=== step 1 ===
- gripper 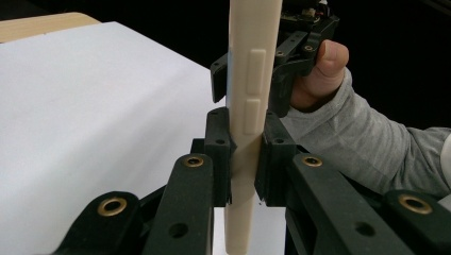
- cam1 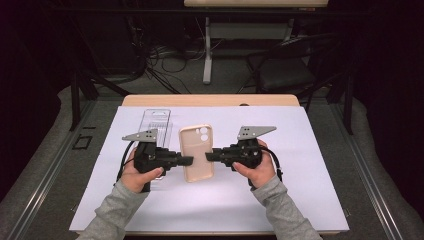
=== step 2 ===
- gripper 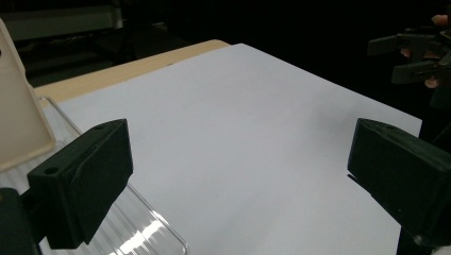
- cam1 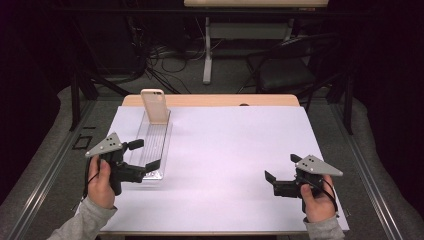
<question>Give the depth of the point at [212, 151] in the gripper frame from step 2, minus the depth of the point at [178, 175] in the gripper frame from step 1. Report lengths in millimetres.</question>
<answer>278 mm</answer>
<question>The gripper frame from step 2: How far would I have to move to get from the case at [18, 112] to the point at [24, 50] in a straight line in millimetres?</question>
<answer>Approx. 1984 mm</answer>
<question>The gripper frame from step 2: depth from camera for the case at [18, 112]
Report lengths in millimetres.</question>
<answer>Approx. 257 mm</answer>
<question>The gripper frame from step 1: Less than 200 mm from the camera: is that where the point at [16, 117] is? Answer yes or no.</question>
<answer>No</answer>
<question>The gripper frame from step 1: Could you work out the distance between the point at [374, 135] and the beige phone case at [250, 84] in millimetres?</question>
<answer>Approx. 315 mm</answer>
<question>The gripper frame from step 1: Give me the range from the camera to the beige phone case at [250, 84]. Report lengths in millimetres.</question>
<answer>Approx. 78 mm</answer>
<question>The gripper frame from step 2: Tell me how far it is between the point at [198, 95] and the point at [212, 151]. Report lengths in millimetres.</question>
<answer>Approx. 152 mm</answer>
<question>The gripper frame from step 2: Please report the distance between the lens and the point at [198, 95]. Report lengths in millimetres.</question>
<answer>Approx. 455 mm</answer>
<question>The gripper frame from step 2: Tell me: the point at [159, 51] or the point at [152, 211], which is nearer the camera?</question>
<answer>The point at [152, 211]</answer>
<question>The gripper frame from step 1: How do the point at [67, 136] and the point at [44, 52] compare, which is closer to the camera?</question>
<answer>The point at [67, 136]</answer>
